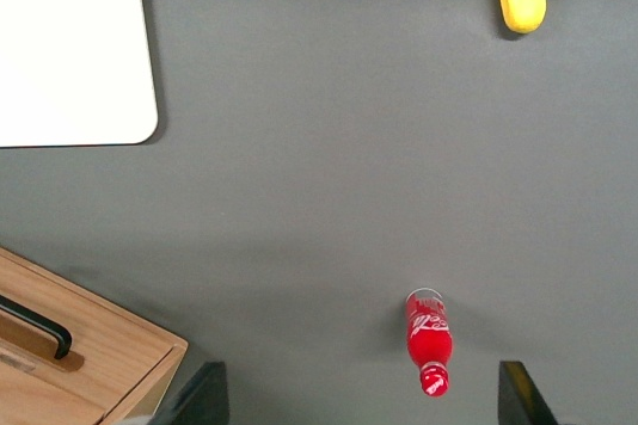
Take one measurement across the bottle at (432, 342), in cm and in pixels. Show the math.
Actual size ≈ 4.9 cm
Edge pixels: (407, 343), (451, 342)
Size in the image = √((451 - 407)² + (343 - 342)²) = 44 px
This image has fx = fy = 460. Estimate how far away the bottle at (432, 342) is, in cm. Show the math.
Depth = focal length · actual size / size in the image = 460 · 4.9 / 44 = 51.2 cm
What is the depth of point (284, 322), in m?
0.632
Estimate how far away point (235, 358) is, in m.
0.644
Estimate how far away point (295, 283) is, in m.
0.620
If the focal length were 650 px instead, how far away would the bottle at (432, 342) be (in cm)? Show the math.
Depth = focal length · actual size / size in the image = 650 · 4.9 / 44 = 72.4 cm
